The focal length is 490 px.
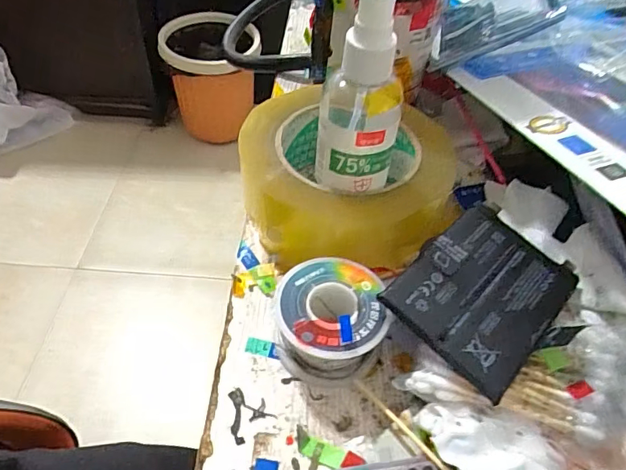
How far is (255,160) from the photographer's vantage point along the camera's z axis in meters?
0.277

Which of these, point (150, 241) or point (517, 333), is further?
point (150, 241)

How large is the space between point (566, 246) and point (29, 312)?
1128mm

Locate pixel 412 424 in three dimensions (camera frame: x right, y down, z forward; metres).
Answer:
(0.044, 0.084, 0.217)

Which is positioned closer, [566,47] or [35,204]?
[566,47]

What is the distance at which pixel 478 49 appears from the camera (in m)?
0.319

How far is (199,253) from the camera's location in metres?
1.224

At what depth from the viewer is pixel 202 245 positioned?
1.241 m

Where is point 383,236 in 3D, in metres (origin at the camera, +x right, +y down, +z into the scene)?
(0.037, 0.001, 0.260)

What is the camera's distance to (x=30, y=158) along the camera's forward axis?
143.3 cm

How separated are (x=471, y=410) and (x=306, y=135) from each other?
191mm

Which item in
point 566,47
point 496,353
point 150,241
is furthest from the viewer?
point 150,241

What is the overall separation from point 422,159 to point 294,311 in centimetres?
11.6

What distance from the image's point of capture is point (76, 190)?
1.354 m

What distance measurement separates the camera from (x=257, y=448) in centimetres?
21.3

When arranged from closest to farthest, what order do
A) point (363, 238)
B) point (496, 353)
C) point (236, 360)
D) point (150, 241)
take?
point (496, 353) → point (236, 360) → point (363, 238) → point (150, 241)

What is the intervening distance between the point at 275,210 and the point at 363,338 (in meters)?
0.108

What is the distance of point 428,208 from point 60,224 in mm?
1233

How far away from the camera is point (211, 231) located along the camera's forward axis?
4.215 feet

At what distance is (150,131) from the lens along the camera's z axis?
1.514 metres

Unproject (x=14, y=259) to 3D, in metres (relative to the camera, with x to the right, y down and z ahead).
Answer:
(-0.709, 0.058, 1.166)

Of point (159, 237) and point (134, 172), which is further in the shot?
point (134, 172)

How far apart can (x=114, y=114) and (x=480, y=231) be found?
1.527 metres
